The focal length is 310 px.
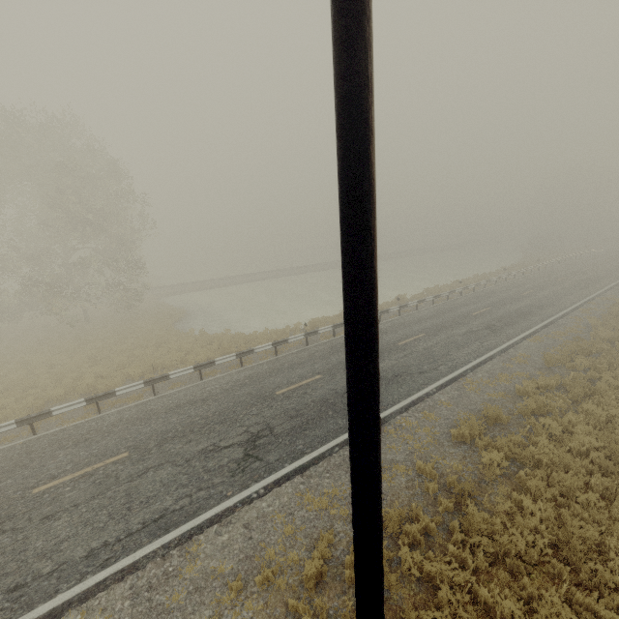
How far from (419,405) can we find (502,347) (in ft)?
23.0

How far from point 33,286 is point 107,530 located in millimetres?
22085

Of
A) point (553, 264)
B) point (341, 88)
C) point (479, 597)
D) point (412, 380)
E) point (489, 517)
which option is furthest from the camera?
point (553, 264)

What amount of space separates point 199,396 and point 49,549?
6.35 m

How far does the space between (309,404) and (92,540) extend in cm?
673

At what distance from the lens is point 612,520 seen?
263 inches

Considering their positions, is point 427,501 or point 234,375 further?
point 234,375

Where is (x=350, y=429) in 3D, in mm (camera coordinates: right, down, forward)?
(325, 951, 2443)

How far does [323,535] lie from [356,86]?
7.62m

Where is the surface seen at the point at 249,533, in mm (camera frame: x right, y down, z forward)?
(-1338, 4957, 6852)

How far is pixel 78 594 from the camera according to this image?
19.0ft

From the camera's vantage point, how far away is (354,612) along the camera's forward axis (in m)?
5.30

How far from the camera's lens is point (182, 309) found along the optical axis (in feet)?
102

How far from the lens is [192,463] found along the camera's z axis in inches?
346

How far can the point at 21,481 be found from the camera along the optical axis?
8617mm

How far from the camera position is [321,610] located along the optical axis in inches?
211

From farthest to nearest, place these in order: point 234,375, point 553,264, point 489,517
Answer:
point 553,264
point 234,375
point 489,517

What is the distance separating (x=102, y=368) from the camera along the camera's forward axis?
16516mm

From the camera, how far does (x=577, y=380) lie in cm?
1102

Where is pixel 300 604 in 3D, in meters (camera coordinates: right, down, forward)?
(-0.16, 4.99, 5.22)

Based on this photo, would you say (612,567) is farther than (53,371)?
No

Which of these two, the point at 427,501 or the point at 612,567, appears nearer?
the point at 612,567

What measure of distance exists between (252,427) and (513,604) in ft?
24.3
